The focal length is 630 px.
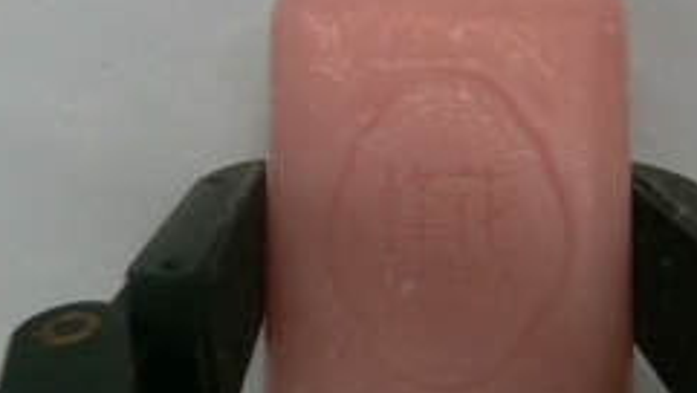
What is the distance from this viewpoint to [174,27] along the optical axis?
119mm

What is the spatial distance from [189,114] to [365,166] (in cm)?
5.2

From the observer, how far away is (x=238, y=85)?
0.117 meters

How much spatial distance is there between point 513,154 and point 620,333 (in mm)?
26

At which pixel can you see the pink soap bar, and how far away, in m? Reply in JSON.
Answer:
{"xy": [446, 229], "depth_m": 0.076}

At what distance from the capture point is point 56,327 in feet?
0.215

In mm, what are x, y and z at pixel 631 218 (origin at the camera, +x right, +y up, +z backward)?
(38, -3, -81)

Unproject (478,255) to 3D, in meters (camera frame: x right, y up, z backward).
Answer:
(0.016, -0.007, -0.076)

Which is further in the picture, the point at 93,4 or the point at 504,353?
the point at 93,4

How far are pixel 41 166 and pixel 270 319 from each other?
0.064 m

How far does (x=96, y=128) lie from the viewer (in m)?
0.121

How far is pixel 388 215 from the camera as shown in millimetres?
77

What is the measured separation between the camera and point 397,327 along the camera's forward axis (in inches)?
3.05

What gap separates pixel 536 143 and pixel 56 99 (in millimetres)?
92

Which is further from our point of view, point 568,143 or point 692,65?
point 692,65

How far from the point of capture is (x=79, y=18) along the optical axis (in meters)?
0.122

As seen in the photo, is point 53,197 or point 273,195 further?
point 53,197

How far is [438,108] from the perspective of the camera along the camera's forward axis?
0.076 m
